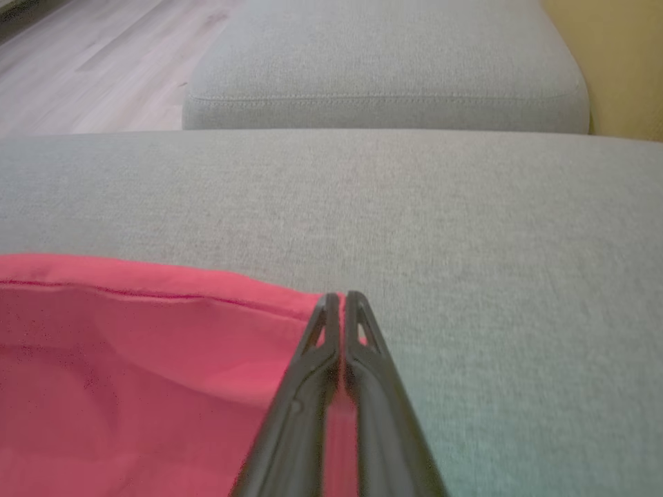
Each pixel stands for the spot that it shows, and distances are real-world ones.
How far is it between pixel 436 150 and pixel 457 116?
0.166 metres

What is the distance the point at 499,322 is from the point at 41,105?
1.717 m

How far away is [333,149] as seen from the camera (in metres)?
0.293

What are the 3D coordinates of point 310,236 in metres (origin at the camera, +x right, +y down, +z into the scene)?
(-0.013, -0.007, 0.218)

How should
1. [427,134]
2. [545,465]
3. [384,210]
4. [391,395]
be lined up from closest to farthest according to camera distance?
1. [391,395]
2. [545,465]
3. [384,210]
4. [427,134]

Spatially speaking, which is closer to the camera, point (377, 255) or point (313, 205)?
point (377, 255)

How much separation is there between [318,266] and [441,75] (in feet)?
1.111

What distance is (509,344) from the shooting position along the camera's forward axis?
0.164m

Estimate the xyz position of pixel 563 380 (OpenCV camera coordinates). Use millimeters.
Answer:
(109, 62, 151)

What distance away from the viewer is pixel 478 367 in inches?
6.19

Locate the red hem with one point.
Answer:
(283, 304)

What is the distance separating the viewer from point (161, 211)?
9.64 inches

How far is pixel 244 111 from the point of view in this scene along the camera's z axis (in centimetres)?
45.5

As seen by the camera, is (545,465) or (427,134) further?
(427,134)

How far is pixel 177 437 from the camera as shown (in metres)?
0.142

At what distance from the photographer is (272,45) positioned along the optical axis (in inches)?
19.07

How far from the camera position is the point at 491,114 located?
1.354 feet

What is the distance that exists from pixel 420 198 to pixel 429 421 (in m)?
0.146
